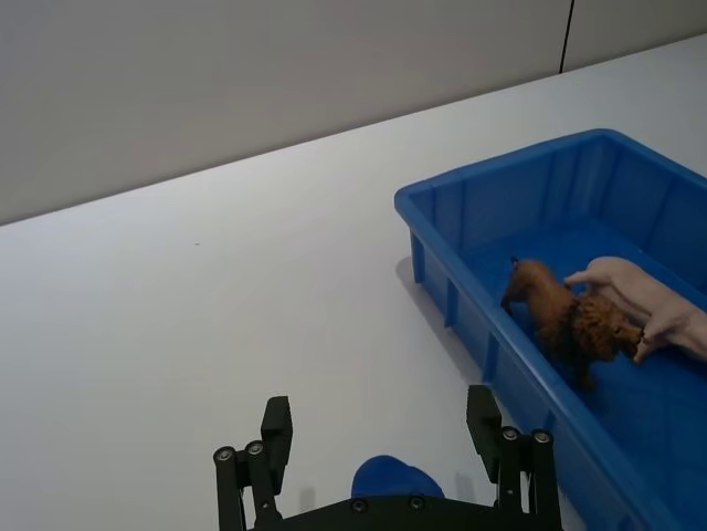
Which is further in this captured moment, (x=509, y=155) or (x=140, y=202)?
(x=140, y=202)

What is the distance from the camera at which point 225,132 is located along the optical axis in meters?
0.475

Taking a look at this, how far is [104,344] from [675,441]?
13.66 inches

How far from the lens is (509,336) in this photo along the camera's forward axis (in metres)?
0.190

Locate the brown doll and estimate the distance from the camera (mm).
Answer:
(562, 322), 216 mm

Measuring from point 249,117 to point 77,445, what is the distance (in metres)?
0.350

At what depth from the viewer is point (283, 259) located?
35.0 centimetres

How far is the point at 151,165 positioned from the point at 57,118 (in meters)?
0.092

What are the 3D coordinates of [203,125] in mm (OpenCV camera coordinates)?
(-161, -142, 462)

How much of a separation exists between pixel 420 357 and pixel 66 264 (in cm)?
30.8

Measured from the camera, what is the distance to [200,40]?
16.32 inches

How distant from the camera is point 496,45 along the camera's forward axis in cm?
52.4

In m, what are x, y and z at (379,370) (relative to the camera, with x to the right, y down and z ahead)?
(0.015, 0.069, 0.270)

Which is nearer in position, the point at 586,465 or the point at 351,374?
the point at 586,465

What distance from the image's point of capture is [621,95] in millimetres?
507

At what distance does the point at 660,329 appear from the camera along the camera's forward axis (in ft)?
0.780

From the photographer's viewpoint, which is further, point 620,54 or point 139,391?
point 620,54

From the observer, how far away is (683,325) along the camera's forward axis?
23.5cm
